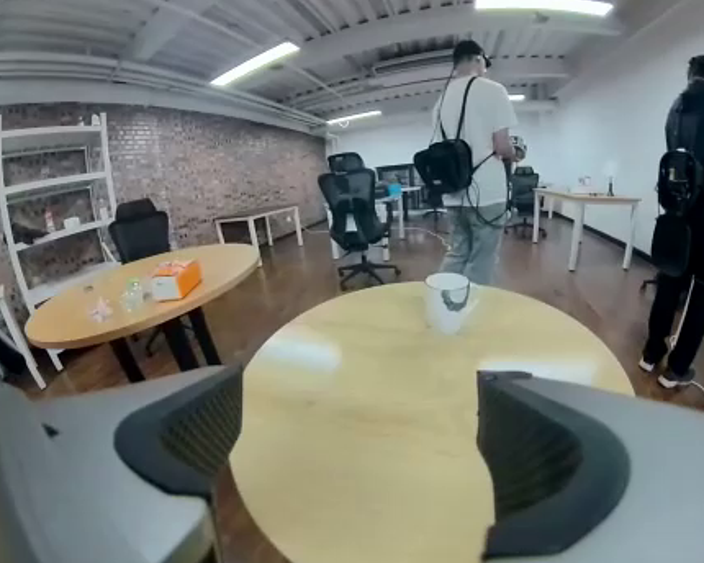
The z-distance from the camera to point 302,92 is 13 feet.
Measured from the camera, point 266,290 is 8 feet away.
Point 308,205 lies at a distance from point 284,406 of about 19 feet.
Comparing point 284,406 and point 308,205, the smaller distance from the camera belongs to point 284,406.
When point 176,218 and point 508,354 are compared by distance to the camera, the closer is point 508,354.
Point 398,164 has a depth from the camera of 18 feet.
